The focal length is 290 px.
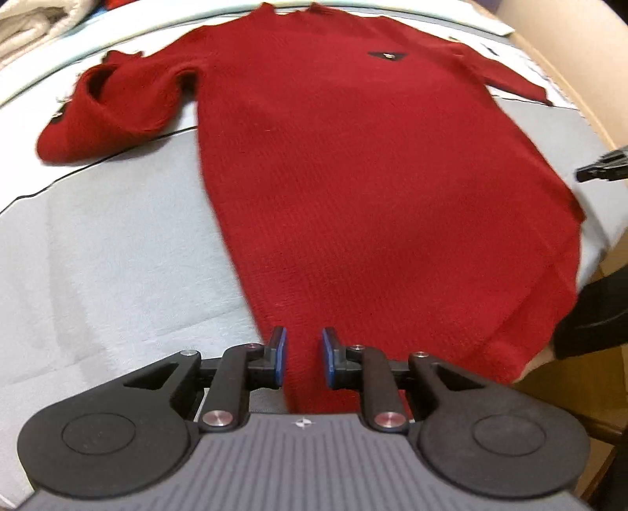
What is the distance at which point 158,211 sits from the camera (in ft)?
0.77

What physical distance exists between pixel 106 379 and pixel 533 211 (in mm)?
487

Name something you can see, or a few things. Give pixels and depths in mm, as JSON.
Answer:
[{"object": "small black badge", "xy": [387, 56], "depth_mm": 372}, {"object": "red knitted sweater", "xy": [353, 177], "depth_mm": 263}]

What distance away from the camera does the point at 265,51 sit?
31.9 cm

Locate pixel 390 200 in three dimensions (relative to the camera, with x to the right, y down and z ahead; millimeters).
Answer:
(75, -59, 256)

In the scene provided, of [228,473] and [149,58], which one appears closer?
[228,473]

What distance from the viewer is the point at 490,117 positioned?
0.36 metres

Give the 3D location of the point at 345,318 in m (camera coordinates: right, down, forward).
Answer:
(0.027, 0.038, 0.209)

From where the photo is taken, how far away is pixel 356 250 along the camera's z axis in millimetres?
230

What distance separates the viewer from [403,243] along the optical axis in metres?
0.24

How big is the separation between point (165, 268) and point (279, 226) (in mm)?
99

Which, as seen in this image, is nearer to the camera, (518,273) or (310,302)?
(310,302)

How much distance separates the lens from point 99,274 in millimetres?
205

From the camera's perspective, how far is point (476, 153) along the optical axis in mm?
311

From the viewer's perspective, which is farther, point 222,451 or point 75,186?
point 75,186

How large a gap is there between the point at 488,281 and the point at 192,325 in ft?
0.85

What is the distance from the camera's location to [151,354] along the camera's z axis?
191mm

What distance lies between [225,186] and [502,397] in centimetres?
24.0
